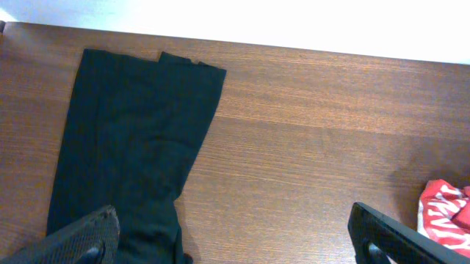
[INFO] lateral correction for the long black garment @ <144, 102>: left
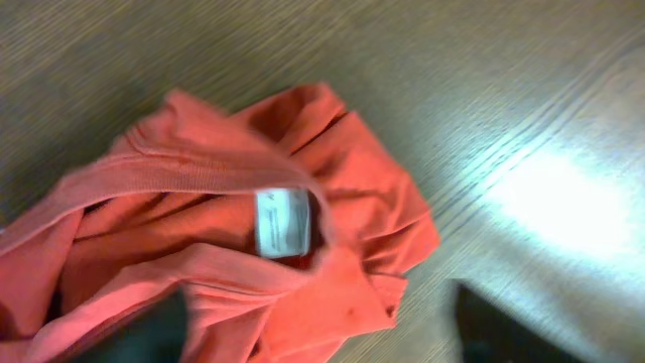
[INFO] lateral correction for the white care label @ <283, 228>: left
